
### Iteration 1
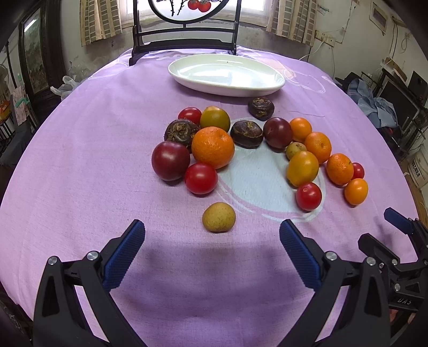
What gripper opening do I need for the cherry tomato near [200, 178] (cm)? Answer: 3 centimetres
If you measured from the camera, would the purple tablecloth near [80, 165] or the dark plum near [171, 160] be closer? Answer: the dark plum
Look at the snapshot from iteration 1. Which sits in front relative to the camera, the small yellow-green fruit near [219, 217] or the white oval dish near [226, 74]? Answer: the small yellow-green fruit

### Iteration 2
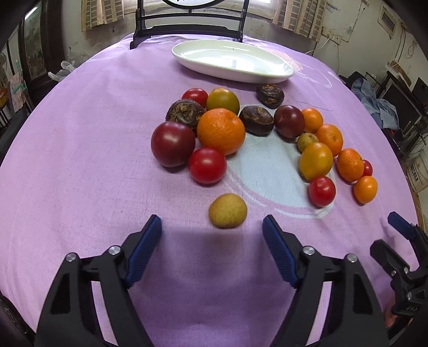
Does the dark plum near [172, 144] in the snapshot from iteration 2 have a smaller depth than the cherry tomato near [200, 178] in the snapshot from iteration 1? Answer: yes
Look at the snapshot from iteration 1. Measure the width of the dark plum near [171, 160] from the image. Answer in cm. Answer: 4 centimetres
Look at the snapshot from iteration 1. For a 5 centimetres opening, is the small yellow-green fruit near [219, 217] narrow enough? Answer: yes
